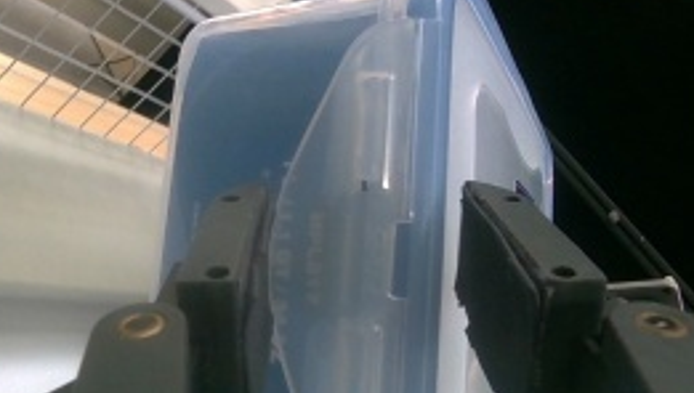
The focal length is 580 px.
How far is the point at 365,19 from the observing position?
0.134 metres

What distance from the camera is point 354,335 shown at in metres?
0.102

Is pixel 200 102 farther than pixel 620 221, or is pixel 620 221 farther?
pixel 620 221

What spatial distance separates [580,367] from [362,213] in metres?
0.046

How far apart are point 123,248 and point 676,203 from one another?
3.752 ft

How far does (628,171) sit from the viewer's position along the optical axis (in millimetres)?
1233

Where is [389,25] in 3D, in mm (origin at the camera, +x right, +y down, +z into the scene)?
(9, -36, 122)

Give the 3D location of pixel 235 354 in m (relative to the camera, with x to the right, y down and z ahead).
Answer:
(-0.015, 0.021, 0.075)

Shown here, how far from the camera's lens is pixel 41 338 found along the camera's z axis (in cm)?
29.6

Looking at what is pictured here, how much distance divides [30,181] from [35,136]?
4.8cm

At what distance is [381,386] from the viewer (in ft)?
0.318

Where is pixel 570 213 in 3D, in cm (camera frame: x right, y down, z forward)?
(47.3, 3.6, 125.9)

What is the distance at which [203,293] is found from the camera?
0.245ft

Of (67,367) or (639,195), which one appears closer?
(67,367)

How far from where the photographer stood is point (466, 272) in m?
0.104

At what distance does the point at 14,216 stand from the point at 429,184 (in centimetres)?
29.6

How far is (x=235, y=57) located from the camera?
152mm

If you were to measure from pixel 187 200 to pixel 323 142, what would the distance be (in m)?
0.052

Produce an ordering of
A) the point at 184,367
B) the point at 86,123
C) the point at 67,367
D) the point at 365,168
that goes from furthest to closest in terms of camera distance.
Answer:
the point at 86,123 > the point at 67,367 > the point at 365,168 > the point at 184,367

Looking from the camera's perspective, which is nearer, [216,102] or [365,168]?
[365,168]

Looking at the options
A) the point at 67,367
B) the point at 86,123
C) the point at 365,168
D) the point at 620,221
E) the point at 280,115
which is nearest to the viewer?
the point at 365,168

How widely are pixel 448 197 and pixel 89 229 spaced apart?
31.3 cm

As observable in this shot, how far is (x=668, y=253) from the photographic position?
1.180 metres
